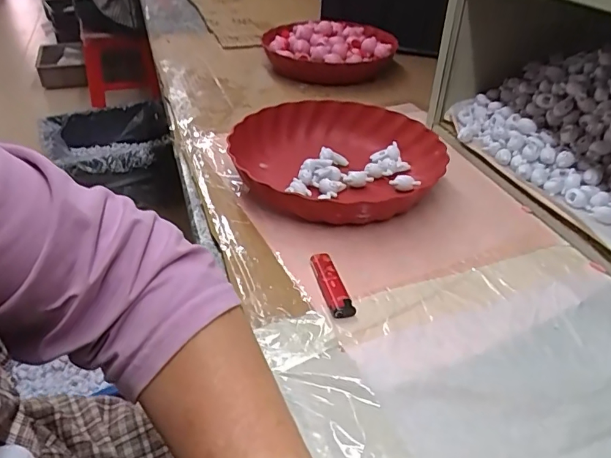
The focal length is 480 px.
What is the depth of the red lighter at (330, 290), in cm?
40.9
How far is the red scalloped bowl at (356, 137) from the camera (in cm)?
55.5
